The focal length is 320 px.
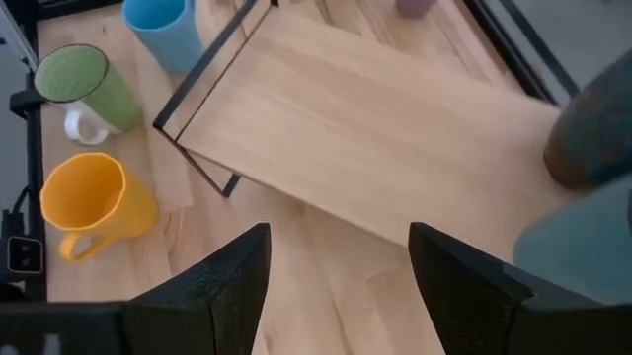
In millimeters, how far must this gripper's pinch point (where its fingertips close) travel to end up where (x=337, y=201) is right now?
178

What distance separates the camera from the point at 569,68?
1576mm

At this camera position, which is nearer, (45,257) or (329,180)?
(329,180)

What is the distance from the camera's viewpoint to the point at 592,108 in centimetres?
22.8

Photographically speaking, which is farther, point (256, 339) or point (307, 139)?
point (256, 339)

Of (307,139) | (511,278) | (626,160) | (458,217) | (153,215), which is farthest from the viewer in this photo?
(153,215)

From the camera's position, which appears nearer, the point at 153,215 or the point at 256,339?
the point at 256,339

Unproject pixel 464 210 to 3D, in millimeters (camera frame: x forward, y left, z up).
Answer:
(283, -135, -28)

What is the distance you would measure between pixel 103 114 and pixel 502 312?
1.561 ft

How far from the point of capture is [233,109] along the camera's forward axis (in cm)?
32.0

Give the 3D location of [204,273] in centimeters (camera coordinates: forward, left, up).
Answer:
(6.9, 2.3, -2.0)

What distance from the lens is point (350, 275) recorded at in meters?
0.40

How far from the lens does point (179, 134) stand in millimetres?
307

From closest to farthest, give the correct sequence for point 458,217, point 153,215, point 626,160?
point 626,160 → point 458,217 → point 153,215

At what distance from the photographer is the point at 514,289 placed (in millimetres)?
62

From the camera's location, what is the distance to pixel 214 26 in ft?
1.79

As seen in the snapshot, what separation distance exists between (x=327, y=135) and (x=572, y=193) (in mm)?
229

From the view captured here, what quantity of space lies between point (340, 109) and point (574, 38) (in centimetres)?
198.4

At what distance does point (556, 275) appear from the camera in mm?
220

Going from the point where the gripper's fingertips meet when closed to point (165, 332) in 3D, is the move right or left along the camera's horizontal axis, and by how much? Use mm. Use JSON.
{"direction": "left", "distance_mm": 31}

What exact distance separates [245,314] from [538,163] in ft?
1.06

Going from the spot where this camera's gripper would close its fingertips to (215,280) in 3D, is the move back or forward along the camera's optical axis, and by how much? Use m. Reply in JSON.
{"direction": "back", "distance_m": 0.043}

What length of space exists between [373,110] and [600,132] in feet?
0.57

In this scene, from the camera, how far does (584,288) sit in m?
0.20

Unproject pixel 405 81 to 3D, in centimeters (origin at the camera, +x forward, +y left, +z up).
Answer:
(33.2, -9.6, 10.2)

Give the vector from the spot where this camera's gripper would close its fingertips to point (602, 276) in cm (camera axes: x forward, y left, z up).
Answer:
(7.3, -15.5, -3.7)

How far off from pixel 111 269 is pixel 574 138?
0.50 meters
